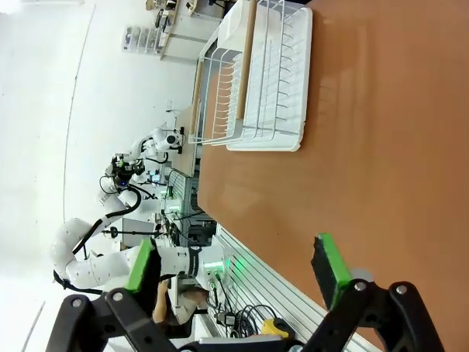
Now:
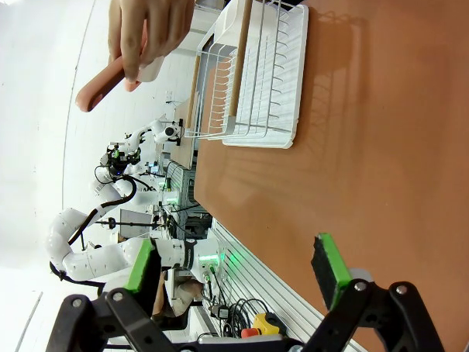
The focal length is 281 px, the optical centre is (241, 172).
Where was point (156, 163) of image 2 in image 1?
[157, 172]
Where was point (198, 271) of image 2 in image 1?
[203, 279]
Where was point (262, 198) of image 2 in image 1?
[269, 202]
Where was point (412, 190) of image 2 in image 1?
[424, 187]
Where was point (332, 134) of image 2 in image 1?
[341, 135]
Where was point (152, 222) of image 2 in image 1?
[154, 230]
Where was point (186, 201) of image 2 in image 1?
[189, 208]
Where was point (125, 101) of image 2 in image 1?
[125, 110]
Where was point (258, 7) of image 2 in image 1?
[262, 11]
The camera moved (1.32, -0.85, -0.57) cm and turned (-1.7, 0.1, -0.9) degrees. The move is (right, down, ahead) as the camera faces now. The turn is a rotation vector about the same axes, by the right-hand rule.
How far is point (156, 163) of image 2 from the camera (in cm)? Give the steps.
Match in image 1: (157, 172)
Lens distortion: small
Without the rotation = (157, 172) rotated by (1.7, -0.1, 0.9) degrees = (156, 162)
Parallax in y = 162 - 163 = -1 px, too small to triangulate
Estimated depth ~ 421.4 cm
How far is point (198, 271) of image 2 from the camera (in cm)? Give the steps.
Match in image 1: (203, 279)
Lens distortion: too large to triangulate
Estimated depth ~ 108.8 cm
